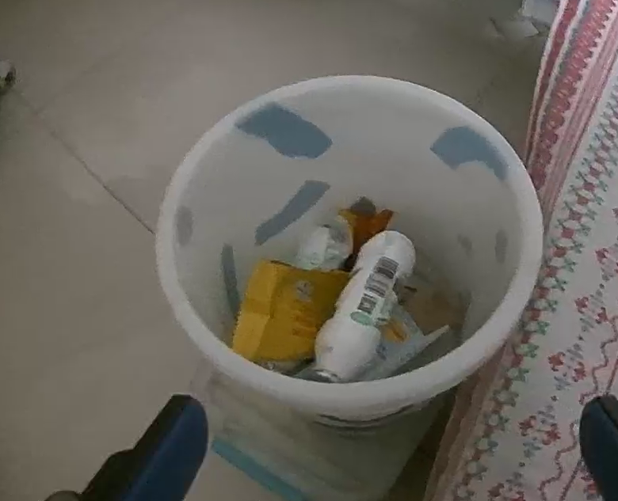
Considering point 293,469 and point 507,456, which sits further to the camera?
point 293,469

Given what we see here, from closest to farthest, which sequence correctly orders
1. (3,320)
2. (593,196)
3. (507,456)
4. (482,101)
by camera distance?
(507,456) → (593,196) → (3,320) → (482,101)

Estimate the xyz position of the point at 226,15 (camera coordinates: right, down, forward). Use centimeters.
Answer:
(-16.4, -42.8, 81.6)

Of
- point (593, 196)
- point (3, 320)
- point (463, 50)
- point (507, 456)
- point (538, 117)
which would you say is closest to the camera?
point (507, 456)

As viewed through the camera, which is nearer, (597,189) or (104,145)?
(597,189)

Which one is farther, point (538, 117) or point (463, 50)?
point (463, 50)

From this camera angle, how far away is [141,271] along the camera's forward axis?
1.863ft

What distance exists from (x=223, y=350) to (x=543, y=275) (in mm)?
141

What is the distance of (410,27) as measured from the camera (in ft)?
2.52

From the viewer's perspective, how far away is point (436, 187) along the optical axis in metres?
0.30

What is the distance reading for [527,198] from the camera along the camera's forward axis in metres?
0.21

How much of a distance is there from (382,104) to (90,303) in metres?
0.44

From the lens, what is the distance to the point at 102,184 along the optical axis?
2.106 feet

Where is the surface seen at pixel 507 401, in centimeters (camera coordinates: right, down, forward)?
(7.8, 6.1, 17.7)

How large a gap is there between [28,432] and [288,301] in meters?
0.42

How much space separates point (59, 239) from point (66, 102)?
0.930 ft

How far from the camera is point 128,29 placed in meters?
0.83

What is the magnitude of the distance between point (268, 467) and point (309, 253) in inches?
6.41

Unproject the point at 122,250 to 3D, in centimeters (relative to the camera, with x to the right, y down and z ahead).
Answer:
(-23.6, -0.2, 58.4)

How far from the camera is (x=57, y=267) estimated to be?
58.1 cm

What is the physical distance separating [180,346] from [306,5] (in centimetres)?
63.3

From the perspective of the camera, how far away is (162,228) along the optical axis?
229 mm

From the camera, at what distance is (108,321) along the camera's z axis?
0.54 meters
